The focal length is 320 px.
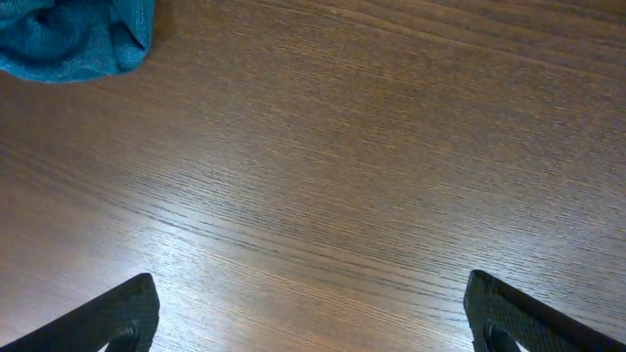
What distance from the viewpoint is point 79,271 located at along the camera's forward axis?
28.9 cm

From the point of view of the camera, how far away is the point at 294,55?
0.182m

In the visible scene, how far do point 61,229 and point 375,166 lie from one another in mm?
276

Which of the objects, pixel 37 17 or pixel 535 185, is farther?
pixel 535 185

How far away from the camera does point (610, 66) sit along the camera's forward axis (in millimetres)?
152

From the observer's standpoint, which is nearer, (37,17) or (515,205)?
(37,17)

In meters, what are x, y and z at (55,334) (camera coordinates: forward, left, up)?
(0.061, 0.050, -0.031)

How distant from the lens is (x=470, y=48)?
16.2 cm

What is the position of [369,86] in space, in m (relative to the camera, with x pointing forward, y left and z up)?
(0.179, -0.031, 0.051)

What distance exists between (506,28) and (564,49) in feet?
0.097

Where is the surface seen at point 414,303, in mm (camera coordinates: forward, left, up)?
(221, -70, -88)

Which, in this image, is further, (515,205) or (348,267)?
(348,267)

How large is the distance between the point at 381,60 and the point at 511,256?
0.467ft

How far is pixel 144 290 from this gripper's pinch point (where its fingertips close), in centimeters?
4.7

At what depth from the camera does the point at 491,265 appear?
19.8cm

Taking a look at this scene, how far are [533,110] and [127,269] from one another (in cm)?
31.9

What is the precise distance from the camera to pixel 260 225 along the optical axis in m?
0.227

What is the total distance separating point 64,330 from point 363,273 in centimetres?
18.4

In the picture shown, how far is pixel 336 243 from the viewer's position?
218 mm

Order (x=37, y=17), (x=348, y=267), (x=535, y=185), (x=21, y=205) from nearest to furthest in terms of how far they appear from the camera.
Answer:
(x=37, y=17)
(x=535, y=185)
(x=348, y=267)
(x=21, y=205)

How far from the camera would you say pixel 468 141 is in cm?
17.7

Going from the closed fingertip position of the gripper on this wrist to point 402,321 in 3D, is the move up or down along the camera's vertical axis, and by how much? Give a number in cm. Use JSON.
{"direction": "down", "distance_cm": 7.0}

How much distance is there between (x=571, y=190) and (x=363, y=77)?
13.1cm

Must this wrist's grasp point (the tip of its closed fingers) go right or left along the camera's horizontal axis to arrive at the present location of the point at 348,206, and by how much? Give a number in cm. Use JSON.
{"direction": "right", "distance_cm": 2.3}

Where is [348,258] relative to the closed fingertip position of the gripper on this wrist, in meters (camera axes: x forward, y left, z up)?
(0.125, -0.025, -0.023)

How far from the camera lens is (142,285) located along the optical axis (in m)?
0.087

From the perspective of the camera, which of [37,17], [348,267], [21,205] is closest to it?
[37,17]
